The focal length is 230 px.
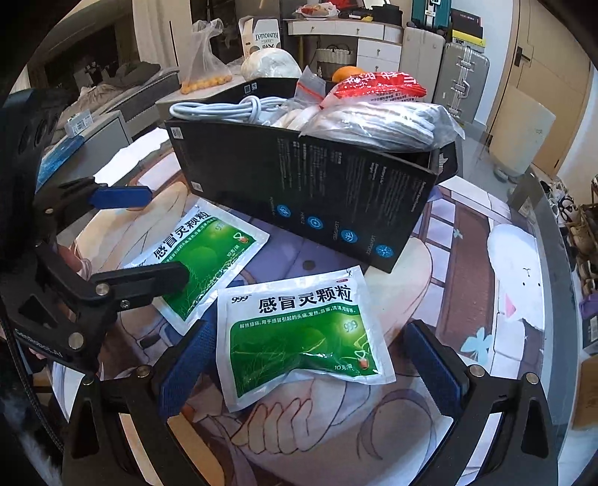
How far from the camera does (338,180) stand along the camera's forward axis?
101mm

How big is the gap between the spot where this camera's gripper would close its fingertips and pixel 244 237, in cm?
6.8

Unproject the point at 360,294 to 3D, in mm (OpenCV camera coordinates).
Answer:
(28, 20, 126)

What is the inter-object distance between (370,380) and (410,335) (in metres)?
0.031

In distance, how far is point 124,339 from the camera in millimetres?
107

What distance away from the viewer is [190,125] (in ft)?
0.371

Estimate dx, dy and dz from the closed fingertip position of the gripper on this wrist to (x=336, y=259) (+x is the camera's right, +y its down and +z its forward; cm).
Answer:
(1.5, -3.6, 1.3)

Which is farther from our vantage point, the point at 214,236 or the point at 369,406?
the point at 214,236

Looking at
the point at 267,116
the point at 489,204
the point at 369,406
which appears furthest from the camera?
the point at 489,204

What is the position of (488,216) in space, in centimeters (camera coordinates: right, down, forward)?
(17.2, -4.1, 16.9)

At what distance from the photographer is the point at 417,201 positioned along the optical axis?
8.8cm

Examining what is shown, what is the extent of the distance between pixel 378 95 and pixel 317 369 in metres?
0.139

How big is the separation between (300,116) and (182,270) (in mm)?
126

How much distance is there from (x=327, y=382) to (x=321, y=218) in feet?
0.289

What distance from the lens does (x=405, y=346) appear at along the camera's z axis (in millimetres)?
108

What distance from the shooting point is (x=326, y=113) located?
8.3cm

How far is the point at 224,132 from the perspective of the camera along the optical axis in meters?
0.107

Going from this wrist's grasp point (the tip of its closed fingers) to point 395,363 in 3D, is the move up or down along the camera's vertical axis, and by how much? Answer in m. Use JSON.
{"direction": "down", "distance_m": 0.019}

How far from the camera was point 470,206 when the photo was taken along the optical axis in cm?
17.5

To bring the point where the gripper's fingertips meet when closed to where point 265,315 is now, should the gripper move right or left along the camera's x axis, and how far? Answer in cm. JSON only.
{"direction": "left", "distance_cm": 2.3}

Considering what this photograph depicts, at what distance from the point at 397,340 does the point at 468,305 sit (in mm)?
59

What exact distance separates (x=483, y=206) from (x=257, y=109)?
22.0 centimetres

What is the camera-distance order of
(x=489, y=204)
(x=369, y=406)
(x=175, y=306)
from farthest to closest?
1. (x=489, y=204)
2. (x=175, y=306)
3. (x=369, y=406)

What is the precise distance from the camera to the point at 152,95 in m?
1.058

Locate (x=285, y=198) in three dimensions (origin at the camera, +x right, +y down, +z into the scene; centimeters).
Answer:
(-1.4, -3.5, 12.9)

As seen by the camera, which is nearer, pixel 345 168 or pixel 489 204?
pixel 345 168

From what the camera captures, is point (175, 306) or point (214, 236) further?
point (214, 236)
